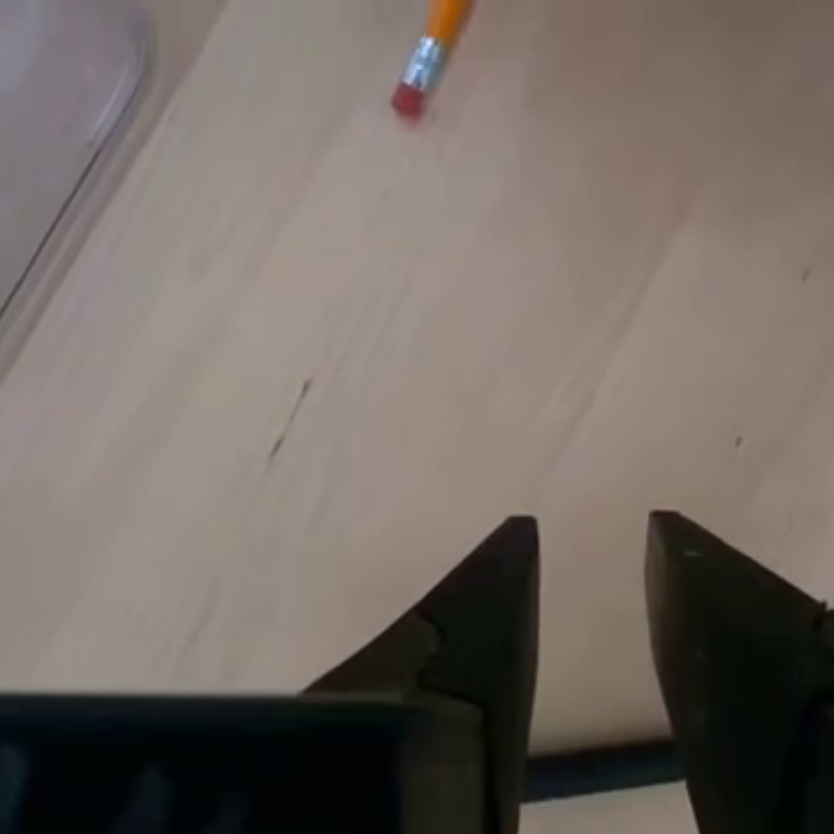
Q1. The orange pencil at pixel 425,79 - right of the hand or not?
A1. No

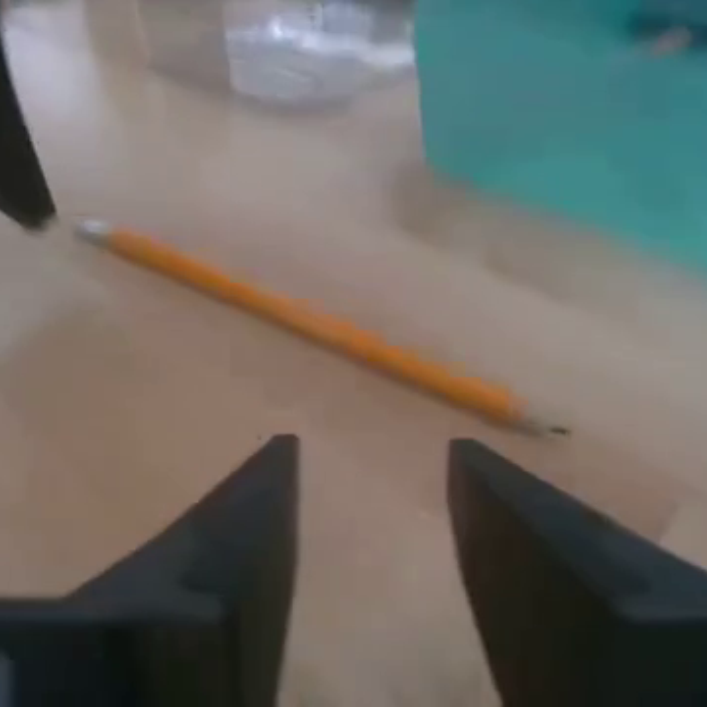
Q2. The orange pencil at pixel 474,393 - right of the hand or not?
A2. Yes

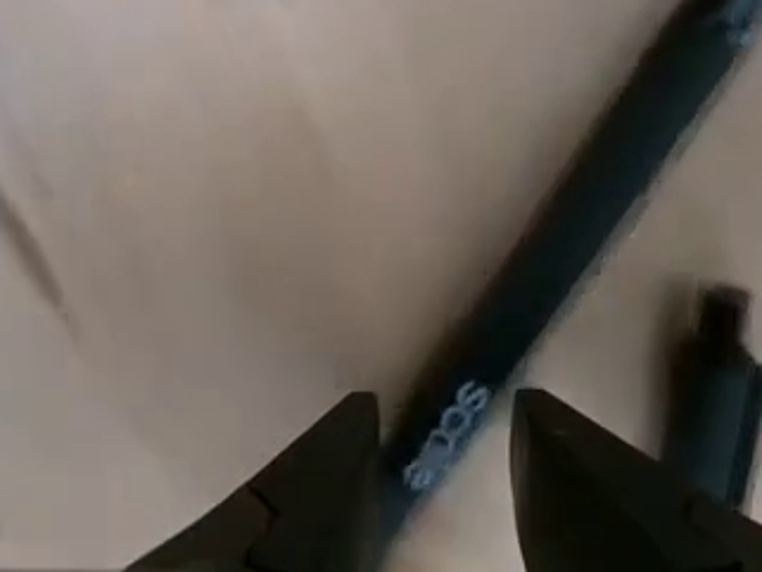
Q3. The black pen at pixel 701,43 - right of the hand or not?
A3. Yes

